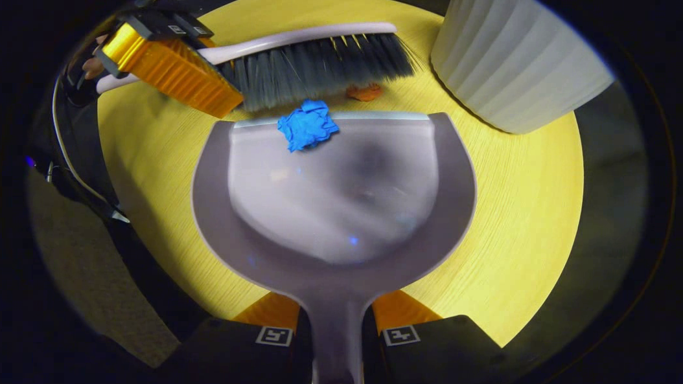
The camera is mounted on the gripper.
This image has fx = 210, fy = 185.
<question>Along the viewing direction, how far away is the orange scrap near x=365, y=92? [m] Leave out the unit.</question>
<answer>0.191</answer>
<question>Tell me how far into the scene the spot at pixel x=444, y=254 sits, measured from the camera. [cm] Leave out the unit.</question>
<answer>11.5</answer>
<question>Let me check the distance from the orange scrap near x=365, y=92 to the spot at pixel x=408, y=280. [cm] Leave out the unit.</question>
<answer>19.5</answer>
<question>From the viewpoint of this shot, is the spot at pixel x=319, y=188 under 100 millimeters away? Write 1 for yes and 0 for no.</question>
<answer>0</answer>
